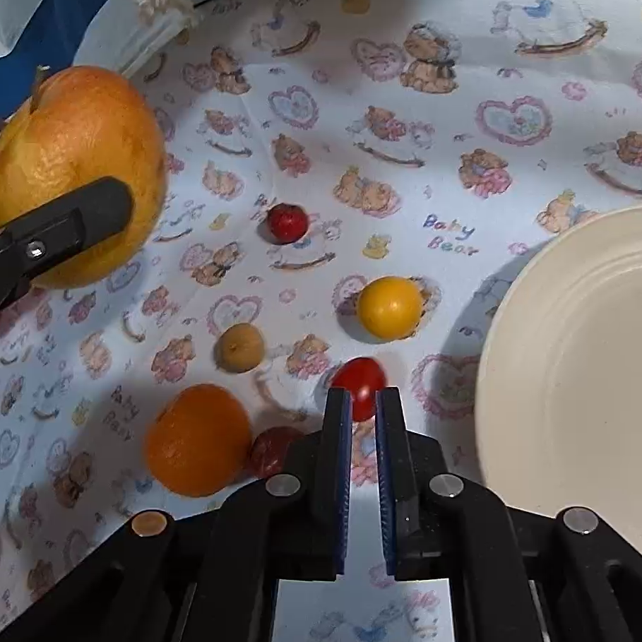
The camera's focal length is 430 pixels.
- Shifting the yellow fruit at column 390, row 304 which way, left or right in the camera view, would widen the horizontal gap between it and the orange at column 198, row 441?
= right
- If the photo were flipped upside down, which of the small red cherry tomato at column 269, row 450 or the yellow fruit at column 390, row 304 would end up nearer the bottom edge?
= the yellow fruit
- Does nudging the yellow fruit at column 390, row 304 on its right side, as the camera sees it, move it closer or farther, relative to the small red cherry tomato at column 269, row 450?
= closer
